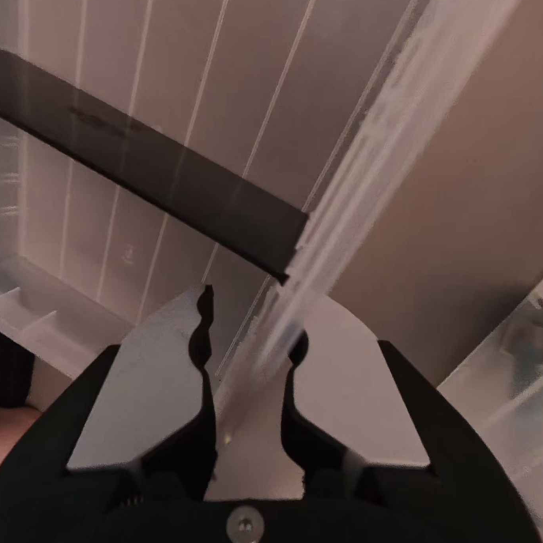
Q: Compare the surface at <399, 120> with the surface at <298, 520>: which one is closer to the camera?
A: the surface at <298, 520>
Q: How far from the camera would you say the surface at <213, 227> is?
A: 10.1 cm
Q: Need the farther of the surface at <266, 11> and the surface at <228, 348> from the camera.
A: the surface at <228, 348>
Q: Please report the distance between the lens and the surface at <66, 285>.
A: 23.0 cm
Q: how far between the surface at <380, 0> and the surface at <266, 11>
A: 4.4 cm
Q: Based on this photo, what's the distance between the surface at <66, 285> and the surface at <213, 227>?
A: 19.0 cm
